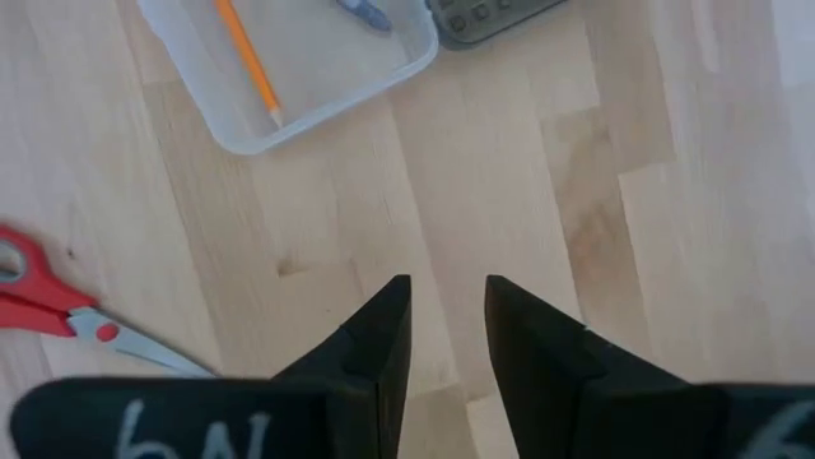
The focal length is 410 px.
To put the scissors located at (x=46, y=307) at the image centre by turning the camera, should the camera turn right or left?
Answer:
Left
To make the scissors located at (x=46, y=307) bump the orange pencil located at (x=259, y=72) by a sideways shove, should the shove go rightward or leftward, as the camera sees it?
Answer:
Rightward
